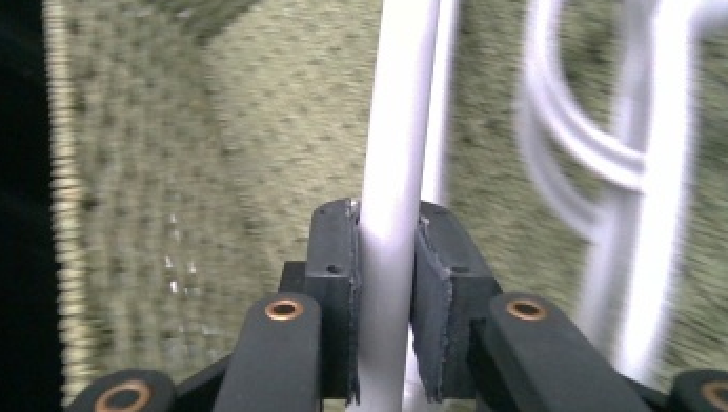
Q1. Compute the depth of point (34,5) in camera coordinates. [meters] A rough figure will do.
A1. 0.95 m.

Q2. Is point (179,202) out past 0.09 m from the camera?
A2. Yes.

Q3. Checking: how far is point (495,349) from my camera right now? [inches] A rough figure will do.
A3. 3 in.

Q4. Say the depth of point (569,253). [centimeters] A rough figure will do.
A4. 19 cm.

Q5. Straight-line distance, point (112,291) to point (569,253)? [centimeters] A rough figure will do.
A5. 17 cm.

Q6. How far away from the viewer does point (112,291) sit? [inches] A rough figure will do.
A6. 6 in.

